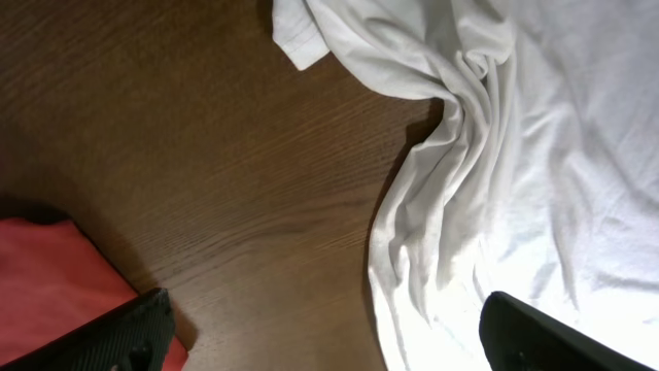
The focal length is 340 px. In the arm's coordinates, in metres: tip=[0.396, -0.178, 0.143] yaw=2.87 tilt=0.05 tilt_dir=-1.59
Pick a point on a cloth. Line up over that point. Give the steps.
Cloth: pixel (518, 212)
Spot straight below the gripper: (330, 154)
Gap right in the picture ≈ 0.139 m
Gap up in the picture ≈ -0.042 m
Picture right, in the arm's axes = (cos(yaw), sin(yaw)) = (cos(2.87), sin(2.87)) = (-0.963, 0.268)
Picture up, in the arm's axes = (-sin(yaw), cos(yaw)) = (-0.268, -0.963)
Move = gap right · picture right + gap up · picture up = 0.139 · (-0.963, 0.268) + (-0.042) · (-0.268, -0.963) = (-0.123, 0.078) m
Target = tip + move = (0.396, -0.178) + (-0.123, 0.078) = (0.273, -0.100) m
Distance to move = √((-0.123)² + 0.078²) = 0.146 m
Lined up before the move (within 0.02 m)? 0.146 ≥ 0.02, so no
